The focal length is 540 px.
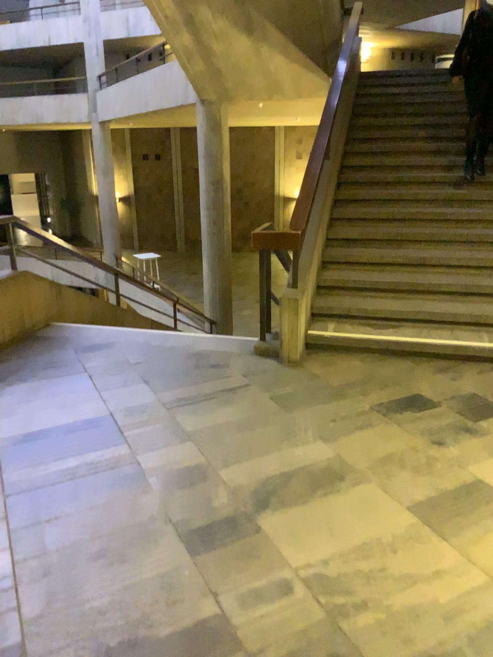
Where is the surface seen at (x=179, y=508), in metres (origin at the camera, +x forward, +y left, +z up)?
(2.33, 0.28, -0.80)

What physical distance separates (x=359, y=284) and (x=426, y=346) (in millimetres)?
799

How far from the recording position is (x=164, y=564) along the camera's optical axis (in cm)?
201

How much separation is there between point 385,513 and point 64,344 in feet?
9.71

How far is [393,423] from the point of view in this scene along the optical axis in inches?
119

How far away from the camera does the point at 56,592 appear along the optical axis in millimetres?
1888

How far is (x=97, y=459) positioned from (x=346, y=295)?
251 cm

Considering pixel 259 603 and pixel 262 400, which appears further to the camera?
pixel 262 400

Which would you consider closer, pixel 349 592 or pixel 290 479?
pixel 349 592

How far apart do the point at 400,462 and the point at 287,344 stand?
1323mm

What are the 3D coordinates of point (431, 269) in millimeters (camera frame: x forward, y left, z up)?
(4547, -1555, 433)

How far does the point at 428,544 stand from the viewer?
210 cm

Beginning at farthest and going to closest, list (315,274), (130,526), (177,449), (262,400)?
(315,274) > (262,400) > (177,449) > (130,526)

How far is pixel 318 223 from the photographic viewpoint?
404 cm

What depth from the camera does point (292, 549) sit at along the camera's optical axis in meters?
2.08

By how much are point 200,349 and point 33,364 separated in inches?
47.6

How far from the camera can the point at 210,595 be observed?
1.87m

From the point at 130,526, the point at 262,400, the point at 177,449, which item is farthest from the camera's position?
the point at 262,400

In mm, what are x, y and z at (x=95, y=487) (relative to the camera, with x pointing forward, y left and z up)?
(2471, 684, -756)

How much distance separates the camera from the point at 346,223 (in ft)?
16.1

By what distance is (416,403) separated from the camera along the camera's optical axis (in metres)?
3.27

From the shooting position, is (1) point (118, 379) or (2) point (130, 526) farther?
(1) point (118, 379)

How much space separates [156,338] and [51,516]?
2.20 meters
